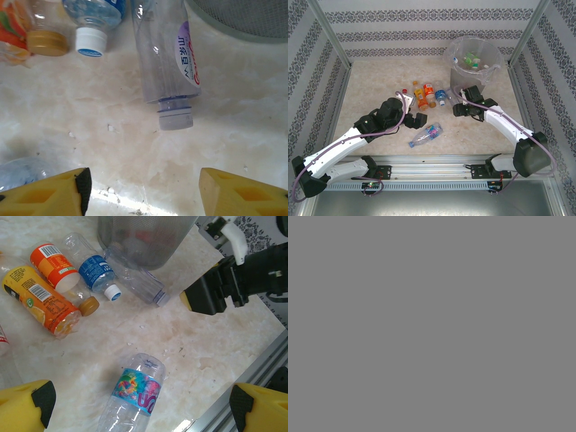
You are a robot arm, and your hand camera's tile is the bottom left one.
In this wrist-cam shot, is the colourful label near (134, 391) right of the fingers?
No

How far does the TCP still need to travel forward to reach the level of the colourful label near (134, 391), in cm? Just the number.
11.9

